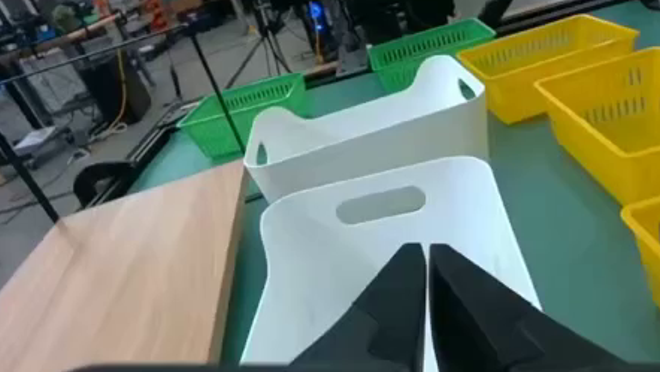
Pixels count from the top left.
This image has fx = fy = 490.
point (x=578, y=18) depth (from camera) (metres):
0.56
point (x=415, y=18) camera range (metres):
0.73
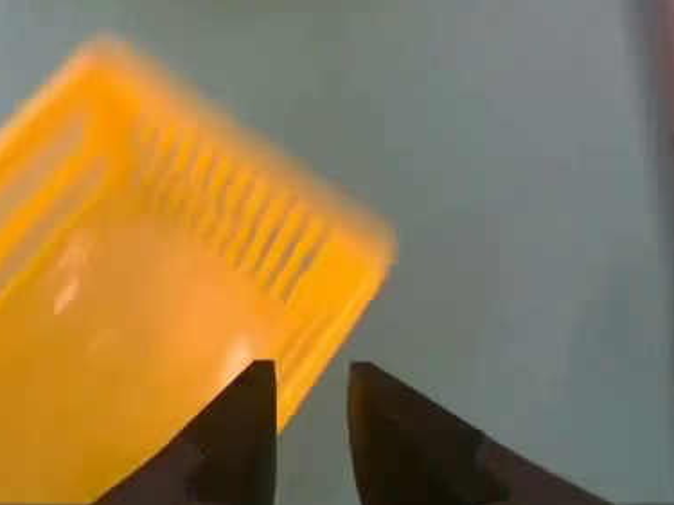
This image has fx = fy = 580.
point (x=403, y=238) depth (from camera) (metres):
0.24
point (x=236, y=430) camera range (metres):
0.07
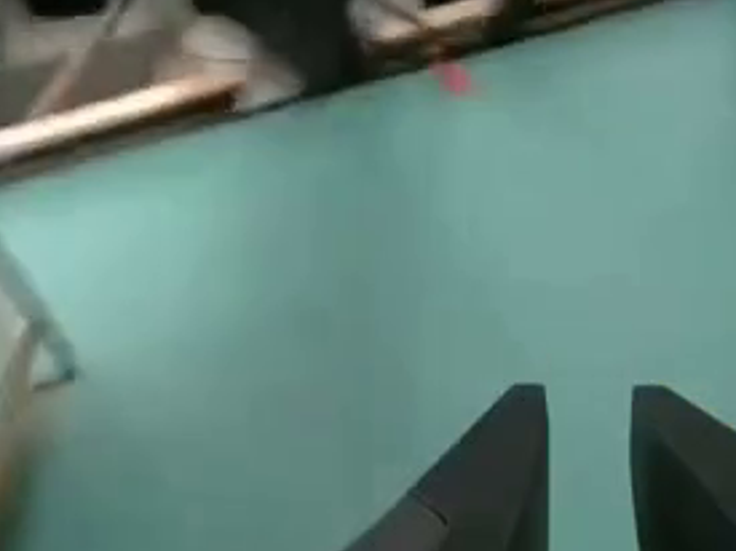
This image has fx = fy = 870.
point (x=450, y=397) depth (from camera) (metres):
0.39
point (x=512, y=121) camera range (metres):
0.57
